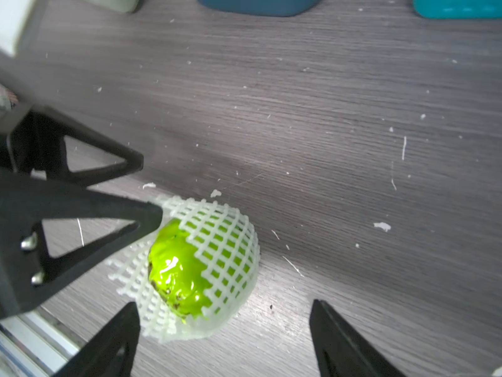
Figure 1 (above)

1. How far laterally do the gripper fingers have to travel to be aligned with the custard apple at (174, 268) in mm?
32 to the left
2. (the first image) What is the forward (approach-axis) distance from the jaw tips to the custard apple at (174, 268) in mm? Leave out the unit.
24
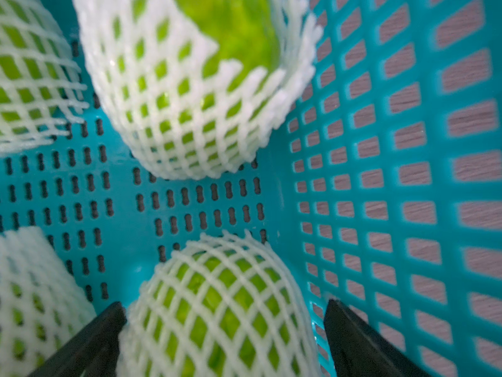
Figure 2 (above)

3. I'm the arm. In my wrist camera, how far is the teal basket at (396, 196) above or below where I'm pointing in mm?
56 up
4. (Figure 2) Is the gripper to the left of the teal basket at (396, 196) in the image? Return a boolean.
true
